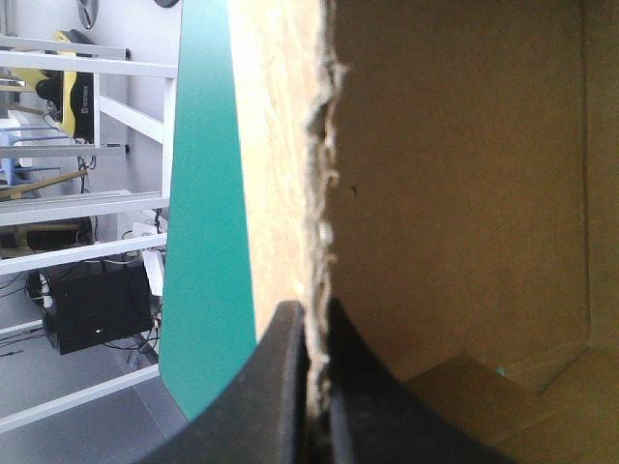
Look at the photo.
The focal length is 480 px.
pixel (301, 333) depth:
3.9 in
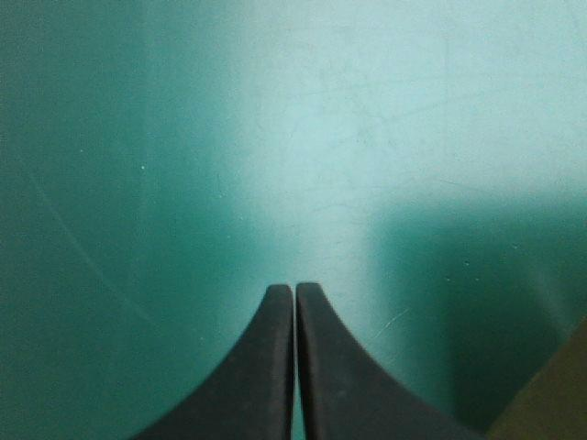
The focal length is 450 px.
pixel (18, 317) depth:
8.6 in
